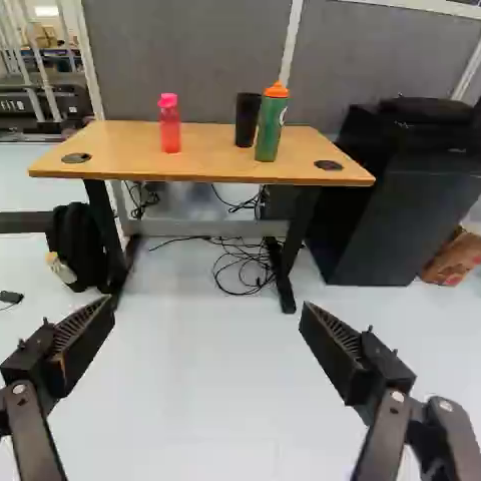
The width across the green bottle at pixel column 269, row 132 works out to 3.1 in.
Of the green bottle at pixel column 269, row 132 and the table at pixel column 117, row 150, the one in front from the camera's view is the green bottle.
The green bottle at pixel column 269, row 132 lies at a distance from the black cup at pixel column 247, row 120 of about 5.7 in.
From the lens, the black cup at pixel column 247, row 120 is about 32.6 in away.
